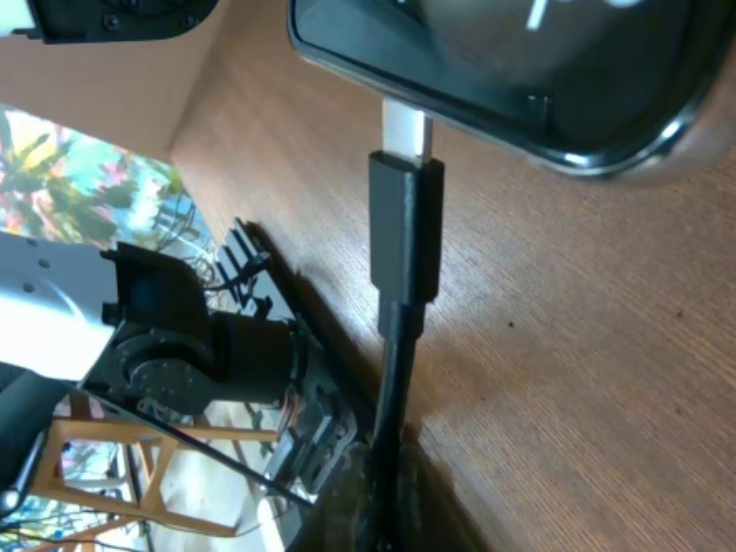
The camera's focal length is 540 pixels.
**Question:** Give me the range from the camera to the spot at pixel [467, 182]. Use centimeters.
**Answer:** 34.8 cm

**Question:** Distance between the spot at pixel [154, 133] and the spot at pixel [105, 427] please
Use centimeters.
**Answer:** 116.0 cm

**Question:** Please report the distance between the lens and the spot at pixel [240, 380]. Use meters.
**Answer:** 0.363 m

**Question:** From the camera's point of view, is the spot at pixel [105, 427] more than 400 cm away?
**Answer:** nope

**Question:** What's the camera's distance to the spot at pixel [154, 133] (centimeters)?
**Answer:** 82.4 cm

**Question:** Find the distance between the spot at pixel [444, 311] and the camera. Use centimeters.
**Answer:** 34.0 cm

